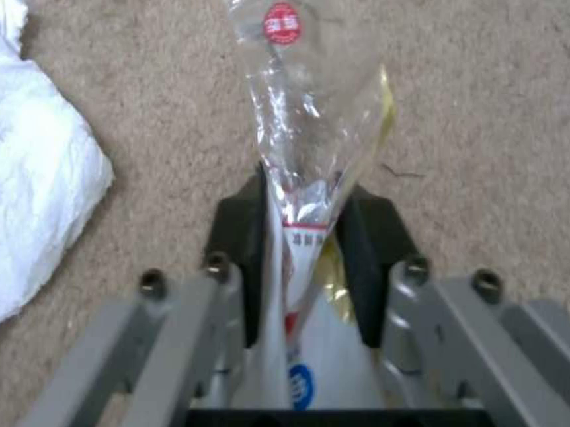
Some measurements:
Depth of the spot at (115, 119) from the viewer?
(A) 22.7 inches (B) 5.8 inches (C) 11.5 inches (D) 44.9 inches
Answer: (B)
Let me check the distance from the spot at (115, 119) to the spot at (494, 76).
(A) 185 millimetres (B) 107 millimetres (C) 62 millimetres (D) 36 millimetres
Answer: (A)
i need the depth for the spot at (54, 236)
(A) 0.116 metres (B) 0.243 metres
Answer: (A)
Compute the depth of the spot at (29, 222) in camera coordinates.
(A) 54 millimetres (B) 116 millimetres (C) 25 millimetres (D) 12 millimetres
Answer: (B)
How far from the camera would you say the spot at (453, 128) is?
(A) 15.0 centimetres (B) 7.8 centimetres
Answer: (A)
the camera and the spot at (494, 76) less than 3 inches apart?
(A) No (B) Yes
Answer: (A)
